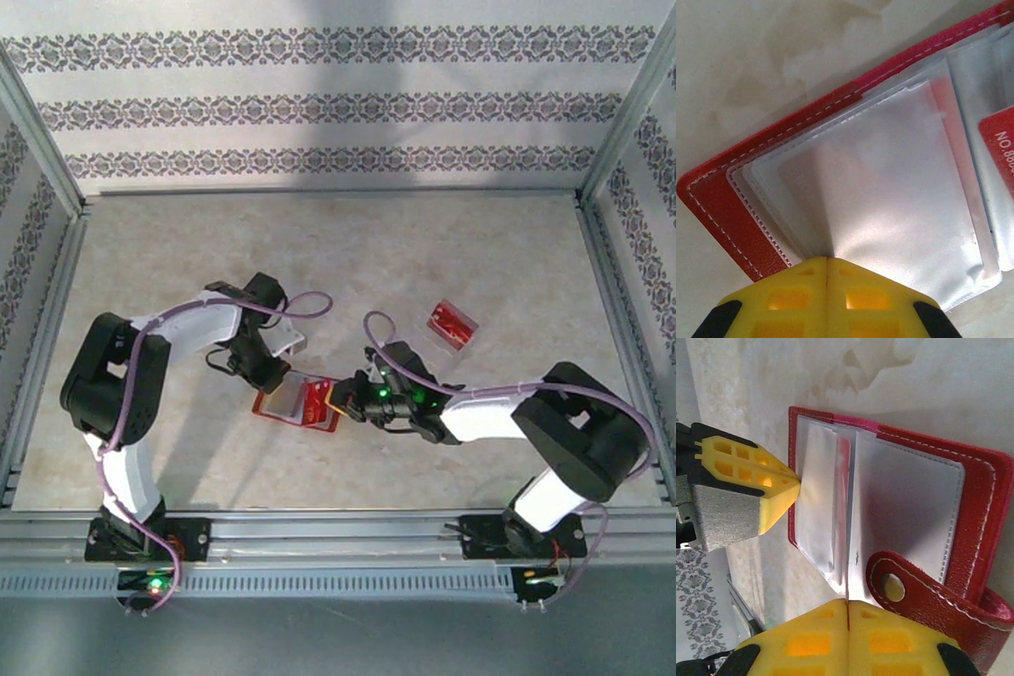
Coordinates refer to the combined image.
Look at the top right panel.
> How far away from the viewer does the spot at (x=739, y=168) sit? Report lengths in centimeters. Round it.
8
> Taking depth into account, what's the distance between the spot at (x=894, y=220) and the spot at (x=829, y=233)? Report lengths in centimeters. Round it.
2
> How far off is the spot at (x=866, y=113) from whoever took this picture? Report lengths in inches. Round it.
3
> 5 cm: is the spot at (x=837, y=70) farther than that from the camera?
yes
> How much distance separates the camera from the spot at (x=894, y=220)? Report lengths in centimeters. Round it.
9
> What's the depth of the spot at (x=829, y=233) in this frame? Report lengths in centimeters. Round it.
9
